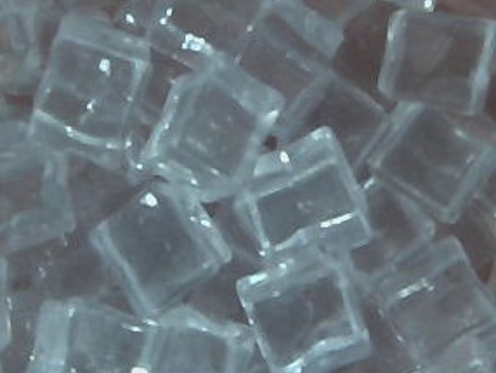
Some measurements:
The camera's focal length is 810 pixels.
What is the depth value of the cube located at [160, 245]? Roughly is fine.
17 cm or so.
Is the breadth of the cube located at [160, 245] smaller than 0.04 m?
yes
